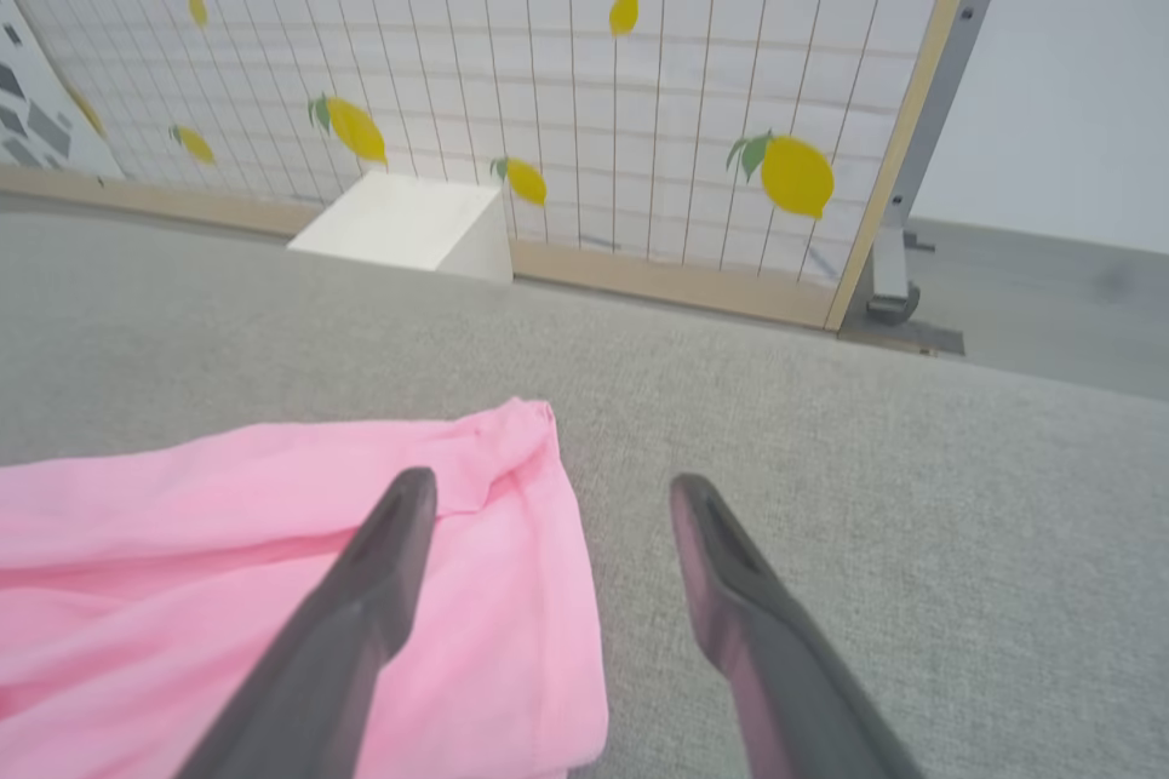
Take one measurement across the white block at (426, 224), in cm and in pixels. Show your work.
True span: about 25.0 cm
Edge pixels: (326, 209), (507, 236)
Span in the image = sqrt((507 - 326)^2 + (236 - 209)^2) = 183 px
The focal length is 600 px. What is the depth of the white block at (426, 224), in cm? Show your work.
Distance = focal length * true span / span in the image = 600 * 25.0 / 183 = 82.0 cm
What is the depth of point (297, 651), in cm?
6.8
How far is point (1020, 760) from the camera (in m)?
0.15
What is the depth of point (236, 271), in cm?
34.8
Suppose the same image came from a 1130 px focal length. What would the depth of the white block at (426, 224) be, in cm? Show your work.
Distance = focal length * true span / span in the image = 1130 * 25.0 / 183 = 154.4 cm
